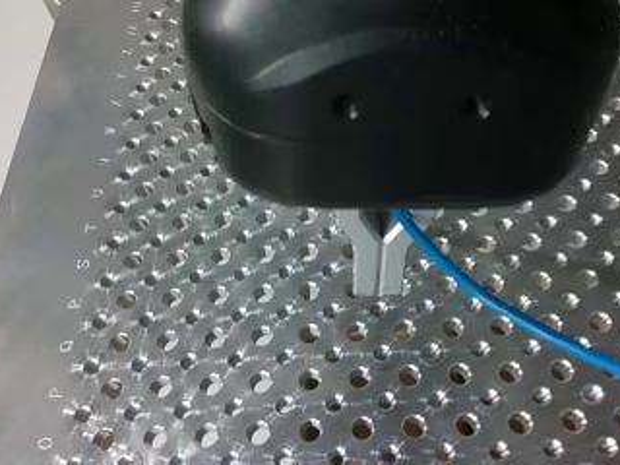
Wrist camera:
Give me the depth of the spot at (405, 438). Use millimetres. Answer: 222
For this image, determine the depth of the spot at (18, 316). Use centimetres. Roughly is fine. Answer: 26
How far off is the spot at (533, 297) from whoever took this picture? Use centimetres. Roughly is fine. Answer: 25
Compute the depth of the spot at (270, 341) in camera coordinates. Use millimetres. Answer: 248
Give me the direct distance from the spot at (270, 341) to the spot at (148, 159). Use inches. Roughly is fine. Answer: 5
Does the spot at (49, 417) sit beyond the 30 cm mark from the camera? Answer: no
